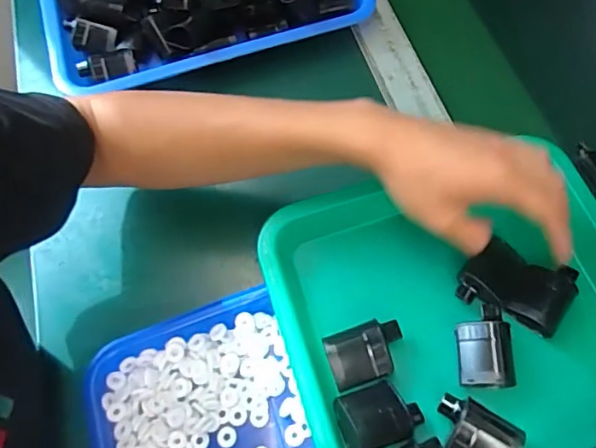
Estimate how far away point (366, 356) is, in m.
0.377
